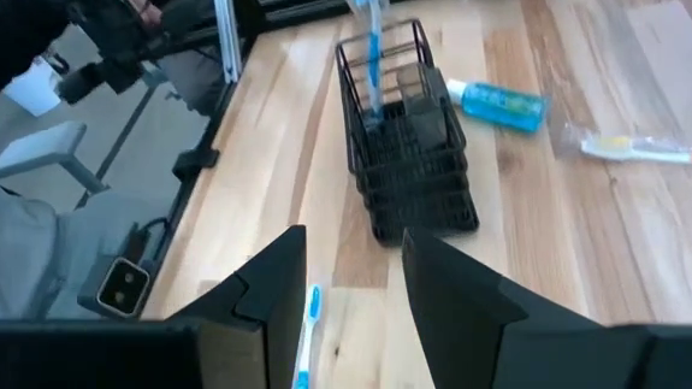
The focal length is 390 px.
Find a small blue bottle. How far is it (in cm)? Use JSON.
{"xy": [514, 108], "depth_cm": 33.8}
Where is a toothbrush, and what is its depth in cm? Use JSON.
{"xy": [613, 148], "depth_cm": 29.3}
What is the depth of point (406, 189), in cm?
31.3
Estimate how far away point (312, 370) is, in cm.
28.2
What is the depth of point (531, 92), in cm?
36.7
